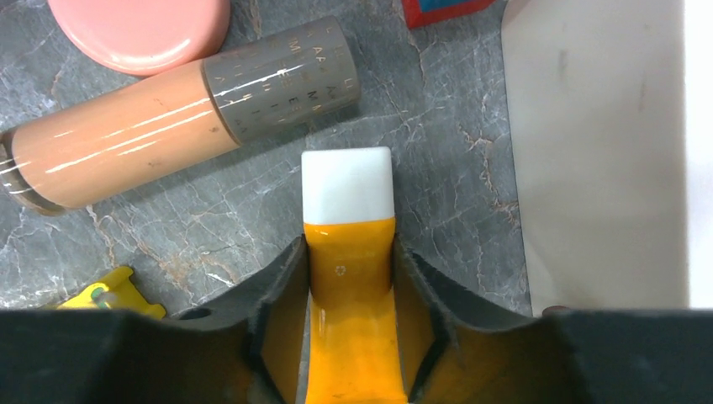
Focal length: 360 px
**Question:** Someone meant to say 'the right one' of the white cap located at column 347, row 181 and the pink disc, as the camera sees them, but said 'the left one' by mistake. Which did they intend, the pink disc or the white cap located at column 347, row 181?
**Answer:** the white cap

**Question:** Measured horizontally, which is nearer the left border of the photo: the white cap located at column 347, row 181 or the pink disc?
**Answer:** the pink disc

**Question:** Turn the image upside down: which of the pink disc or the white cap located at column 347, row 181 would now appear lower?
**Answer:** the pink disc

